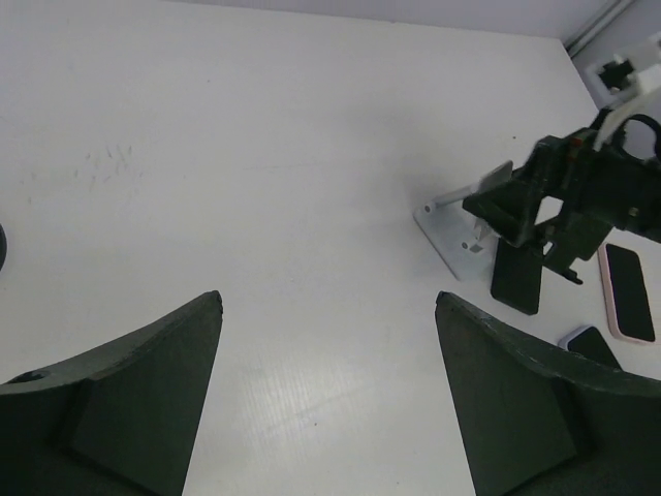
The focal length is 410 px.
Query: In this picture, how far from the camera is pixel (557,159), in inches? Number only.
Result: 12.7
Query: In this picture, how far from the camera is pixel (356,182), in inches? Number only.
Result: 20.1
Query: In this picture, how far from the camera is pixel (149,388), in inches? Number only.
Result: 3.6
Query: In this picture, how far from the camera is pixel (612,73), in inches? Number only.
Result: 11.9
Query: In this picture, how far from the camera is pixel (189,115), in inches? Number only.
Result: 18.3
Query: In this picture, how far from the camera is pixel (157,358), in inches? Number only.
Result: 3.7
